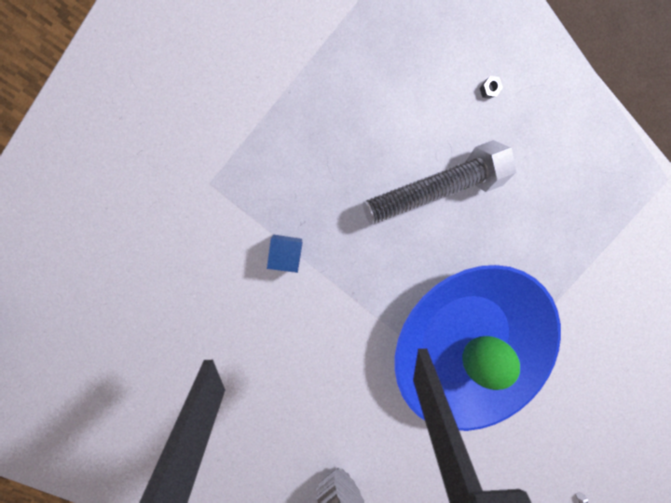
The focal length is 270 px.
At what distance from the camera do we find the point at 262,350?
9.05 inches

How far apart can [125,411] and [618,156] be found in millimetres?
473

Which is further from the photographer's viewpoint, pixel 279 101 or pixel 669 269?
pixel 669 269

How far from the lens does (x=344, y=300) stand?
0.232m

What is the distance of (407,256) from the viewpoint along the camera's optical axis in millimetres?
233

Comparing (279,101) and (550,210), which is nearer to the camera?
(279,101)

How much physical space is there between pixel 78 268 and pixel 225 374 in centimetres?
13.4

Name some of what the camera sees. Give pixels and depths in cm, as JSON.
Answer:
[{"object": "ball", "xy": [491, 362], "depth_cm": 21.5}, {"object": "bolt", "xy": [481, 169], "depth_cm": 20.3}, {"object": "cube", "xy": [284, 253], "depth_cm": 19.5}, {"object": "plate", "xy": [470, 317], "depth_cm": 24.8}, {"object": "nut", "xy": [495, 88], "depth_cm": 21.4}]

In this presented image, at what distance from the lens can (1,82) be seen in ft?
2.757

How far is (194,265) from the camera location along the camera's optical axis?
210 mm

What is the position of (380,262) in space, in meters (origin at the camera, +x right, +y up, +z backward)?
(0.038, -0.009, -0.230)

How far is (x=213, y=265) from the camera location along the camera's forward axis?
0.212m

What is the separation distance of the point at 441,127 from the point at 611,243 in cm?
20.5

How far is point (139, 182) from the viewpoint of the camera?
0.194 meters

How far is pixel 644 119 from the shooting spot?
590mm

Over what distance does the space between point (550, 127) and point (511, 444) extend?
0.312 metres

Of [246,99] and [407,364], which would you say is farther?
[407,364]

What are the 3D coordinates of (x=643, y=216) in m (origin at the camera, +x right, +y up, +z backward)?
(0.291, 0.033, -0.260)
